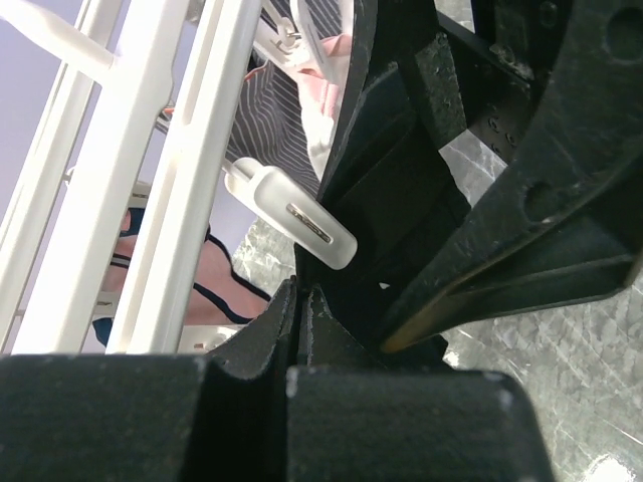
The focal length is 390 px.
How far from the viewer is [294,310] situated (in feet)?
0.37

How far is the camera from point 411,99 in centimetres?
14.2

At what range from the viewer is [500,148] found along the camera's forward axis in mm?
154

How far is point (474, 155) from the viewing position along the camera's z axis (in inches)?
20.97

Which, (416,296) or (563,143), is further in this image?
(416,296)

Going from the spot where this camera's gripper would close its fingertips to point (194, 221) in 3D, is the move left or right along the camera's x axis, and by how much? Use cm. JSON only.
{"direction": "left", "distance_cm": 3.3}

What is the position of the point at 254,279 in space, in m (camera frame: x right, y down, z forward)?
(-0.106, 0.058, 0.636)

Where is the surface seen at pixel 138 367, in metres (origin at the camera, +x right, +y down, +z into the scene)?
(-0.016, 0.011, 0.034)

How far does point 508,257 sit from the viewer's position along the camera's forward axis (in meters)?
0.11

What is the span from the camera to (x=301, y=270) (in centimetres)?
14.8

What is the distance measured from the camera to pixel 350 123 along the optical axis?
13.9 centimetres

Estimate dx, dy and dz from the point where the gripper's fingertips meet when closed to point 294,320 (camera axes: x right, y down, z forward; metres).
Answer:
(-0.001, 0.003, -0.043)

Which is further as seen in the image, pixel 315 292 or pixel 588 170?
pixel 315 292

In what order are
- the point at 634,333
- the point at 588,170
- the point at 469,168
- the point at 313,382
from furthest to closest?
the point at 469,168 > the point at 634,333 > the point at 588,170 > the point at 313,382

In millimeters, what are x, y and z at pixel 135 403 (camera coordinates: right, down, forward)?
(-15, 13, 31)

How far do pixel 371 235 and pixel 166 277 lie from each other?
0.277ft

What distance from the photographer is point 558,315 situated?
1.469 ft

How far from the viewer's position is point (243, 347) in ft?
0.28

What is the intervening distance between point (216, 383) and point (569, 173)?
7.3cm

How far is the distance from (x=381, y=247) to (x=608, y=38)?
0.12m

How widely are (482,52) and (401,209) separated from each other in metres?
0.07

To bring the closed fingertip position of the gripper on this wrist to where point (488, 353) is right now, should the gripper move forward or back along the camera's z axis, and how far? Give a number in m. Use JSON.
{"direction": "forward", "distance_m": 0.319}

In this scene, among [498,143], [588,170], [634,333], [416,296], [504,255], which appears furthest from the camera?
[634,333]

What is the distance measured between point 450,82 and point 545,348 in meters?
0.41

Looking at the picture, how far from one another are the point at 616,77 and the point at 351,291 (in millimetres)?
121

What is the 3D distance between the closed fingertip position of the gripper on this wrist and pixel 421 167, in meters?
0.07

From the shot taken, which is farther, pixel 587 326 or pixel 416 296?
pixel 587 326
